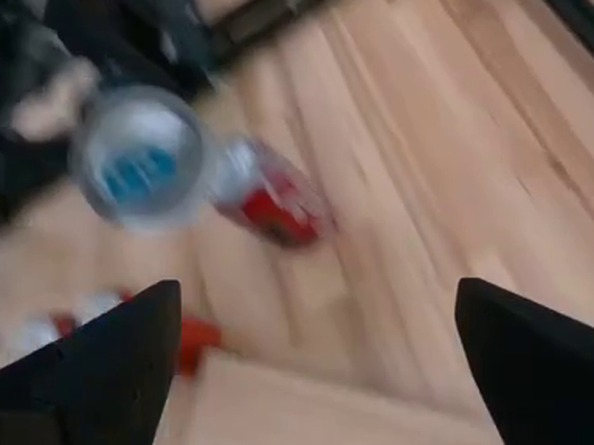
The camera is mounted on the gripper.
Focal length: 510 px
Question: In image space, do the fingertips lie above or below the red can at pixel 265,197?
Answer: below

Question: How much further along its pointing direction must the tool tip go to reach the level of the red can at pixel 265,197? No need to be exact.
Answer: 25 centimetres

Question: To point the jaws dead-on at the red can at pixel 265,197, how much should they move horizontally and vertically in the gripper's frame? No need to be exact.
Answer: left: 2 centimetres, down: 7 centimetres

